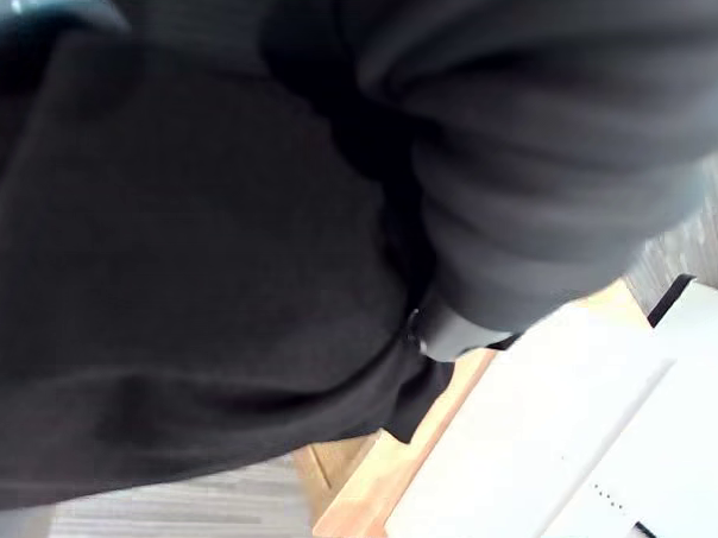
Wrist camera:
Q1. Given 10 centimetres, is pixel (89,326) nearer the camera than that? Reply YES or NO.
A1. YES

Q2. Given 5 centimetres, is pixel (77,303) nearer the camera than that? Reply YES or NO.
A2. NO

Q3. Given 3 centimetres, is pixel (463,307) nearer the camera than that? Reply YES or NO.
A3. NO

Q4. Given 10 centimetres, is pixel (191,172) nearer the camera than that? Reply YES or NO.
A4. YES

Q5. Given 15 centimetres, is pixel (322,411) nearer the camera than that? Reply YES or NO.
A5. YES

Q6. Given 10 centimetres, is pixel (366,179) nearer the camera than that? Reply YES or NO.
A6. YES

